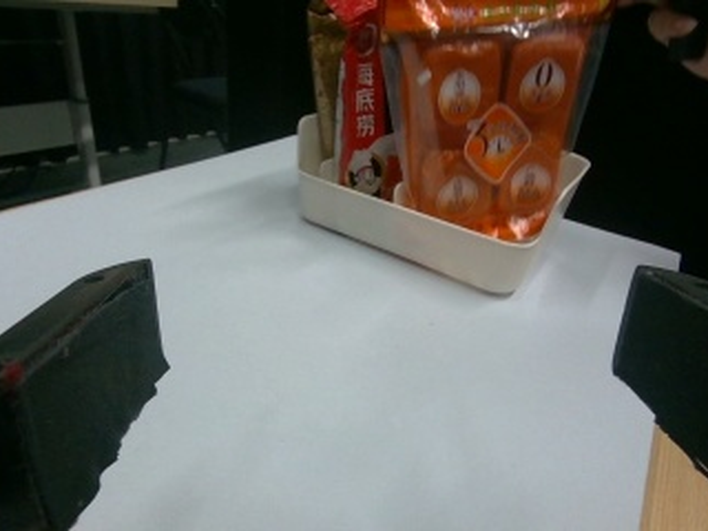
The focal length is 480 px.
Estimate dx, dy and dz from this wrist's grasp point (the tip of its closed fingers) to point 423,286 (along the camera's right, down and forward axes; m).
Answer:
(0.048, 0.009, 0.273)

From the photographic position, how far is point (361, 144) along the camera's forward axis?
0.409 m

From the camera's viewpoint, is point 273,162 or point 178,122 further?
point 178,122

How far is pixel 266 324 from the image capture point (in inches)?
12.59

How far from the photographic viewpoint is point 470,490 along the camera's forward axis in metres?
0.230

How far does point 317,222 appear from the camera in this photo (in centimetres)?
44.9

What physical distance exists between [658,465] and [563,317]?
0.133m

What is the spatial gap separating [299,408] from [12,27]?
1897mm

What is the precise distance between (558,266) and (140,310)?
42.6cm

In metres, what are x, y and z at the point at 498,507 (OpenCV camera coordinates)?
(0.067, 0.113, 0.223)

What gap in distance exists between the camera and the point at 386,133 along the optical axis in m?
0.414

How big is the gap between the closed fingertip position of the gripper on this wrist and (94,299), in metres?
0.062

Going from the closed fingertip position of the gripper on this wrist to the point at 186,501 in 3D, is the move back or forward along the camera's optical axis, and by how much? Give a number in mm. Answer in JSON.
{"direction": "forward", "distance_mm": 93}

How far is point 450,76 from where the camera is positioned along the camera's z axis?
0.338m

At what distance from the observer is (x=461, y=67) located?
1.098 feet

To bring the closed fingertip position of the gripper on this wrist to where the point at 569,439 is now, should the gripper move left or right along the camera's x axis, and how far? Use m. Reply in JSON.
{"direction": "right", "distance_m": 0.111}

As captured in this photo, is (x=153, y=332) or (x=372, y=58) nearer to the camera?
(x=153, y=332)

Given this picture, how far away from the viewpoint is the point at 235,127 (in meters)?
1.519

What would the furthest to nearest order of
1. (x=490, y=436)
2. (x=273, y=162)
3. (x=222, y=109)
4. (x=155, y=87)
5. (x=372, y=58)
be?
(x=155, y=87) → (x=222, y=109) → (x=273, y=162) → (x=372, y=58) → (x=490, y=436)

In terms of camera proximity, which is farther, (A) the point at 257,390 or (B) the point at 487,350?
(B) the point at 487,350

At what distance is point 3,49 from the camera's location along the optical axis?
5.126 ft

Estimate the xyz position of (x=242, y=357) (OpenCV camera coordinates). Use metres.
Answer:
(-0.068, 0.056, 0.290)

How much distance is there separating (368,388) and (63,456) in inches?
8.97

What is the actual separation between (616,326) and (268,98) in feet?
4.184

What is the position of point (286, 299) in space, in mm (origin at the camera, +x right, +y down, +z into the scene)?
(-49, 25, 348)

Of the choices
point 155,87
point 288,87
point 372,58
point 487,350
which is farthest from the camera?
point 155,87

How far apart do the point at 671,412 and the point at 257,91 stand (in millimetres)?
1497
